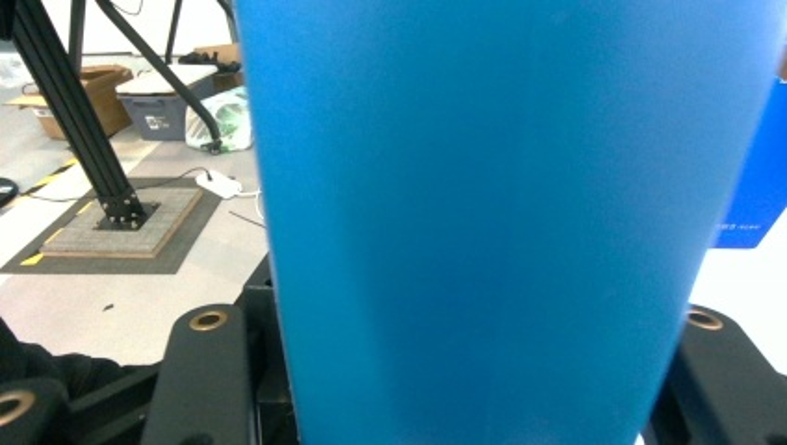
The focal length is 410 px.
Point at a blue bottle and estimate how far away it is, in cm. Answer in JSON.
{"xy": [503, 139], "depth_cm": 4.6}
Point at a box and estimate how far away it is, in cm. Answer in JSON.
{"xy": [103, 78], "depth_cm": 243.1}
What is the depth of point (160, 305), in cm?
127.9
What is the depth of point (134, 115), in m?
2.295
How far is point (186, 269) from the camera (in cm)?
140.6
